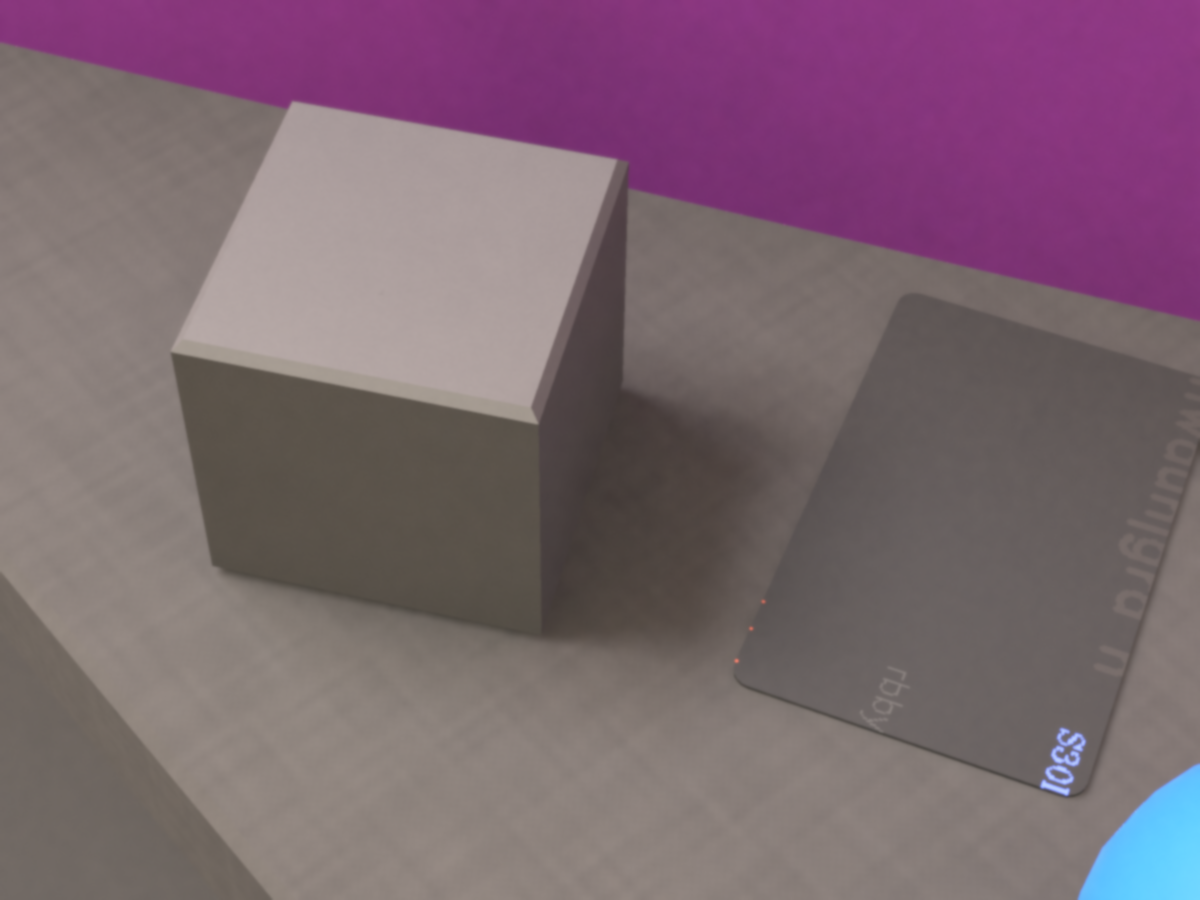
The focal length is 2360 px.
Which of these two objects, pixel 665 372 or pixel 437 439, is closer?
pixel 437 439

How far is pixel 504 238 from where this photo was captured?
0.335m

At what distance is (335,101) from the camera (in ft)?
1.385

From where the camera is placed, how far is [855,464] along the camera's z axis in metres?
0.375

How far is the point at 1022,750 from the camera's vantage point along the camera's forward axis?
1.121ft

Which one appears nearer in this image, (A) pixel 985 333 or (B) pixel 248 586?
(B) pixel 248 586

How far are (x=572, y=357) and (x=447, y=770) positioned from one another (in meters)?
0.062

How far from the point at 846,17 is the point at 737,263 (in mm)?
51

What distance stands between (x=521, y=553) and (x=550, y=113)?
0.331 ft

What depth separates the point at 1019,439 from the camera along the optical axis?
1.244 ft

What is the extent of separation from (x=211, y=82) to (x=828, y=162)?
11.5 centimetres

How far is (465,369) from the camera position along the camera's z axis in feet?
1.047

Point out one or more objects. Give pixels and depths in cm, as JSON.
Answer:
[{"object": "cube", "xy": [408, 364], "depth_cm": 32.0}]

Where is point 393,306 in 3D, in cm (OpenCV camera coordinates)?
(-2.9, -2.0, 32.6)

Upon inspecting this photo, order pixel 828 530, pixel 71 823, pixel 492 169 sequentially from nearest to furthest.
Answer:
pixel 492 169 → pixel 828 530 → pixel 71 823

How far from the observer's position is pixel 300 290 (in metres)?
0.328

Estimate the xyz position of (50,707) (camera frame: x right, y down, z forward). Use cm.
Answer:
(-32.4, 15.2, 139.2)

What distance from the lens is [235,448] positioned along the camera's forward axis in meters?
0.336
